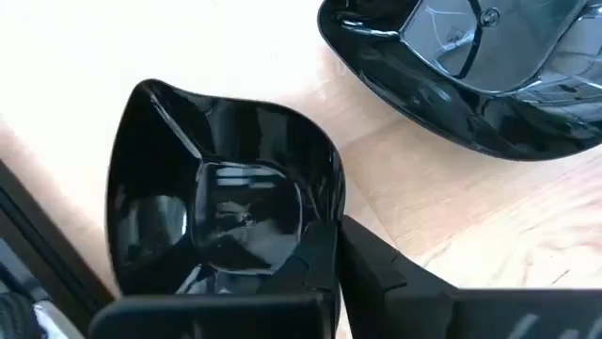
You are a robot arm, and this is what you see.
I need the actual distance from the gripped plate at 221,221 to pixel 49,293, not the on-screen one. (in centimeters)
Roughly 6.7cm.

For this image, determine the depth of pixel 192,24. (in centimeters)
10.7cm or so.

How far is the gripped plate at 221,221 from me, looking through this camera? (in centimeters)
That's 12.4cm.

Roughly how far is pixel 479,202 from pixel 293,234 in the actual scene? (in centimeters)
It comes to 7.3cm.

